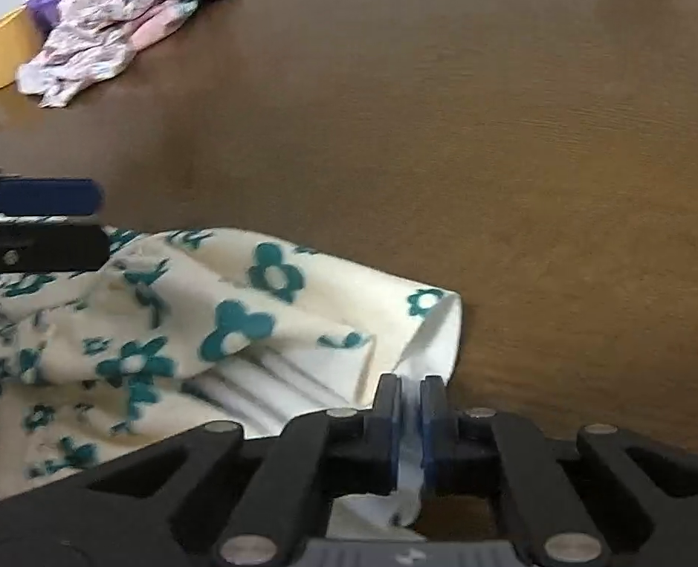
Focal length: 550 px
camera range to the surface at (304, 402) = 162 millimetres
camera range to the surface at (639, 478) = 67 millimetres
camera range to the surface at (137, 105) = 403 millimetres
